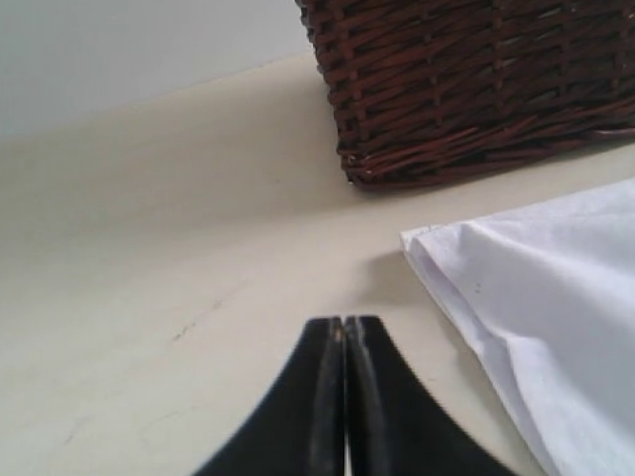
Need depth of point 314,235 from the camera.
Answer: 0.427 m
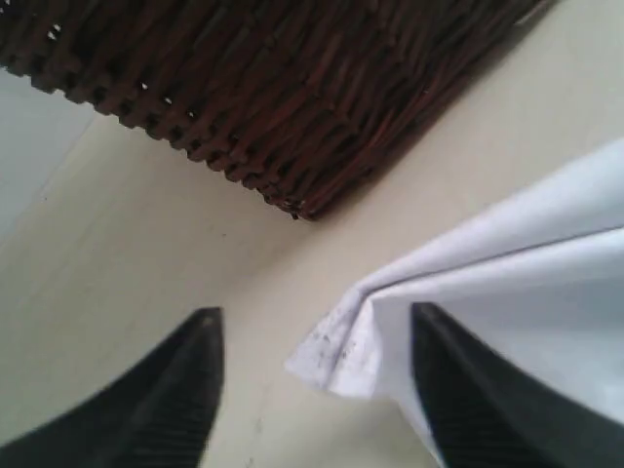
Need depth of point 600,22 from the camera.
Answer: 0.268 m
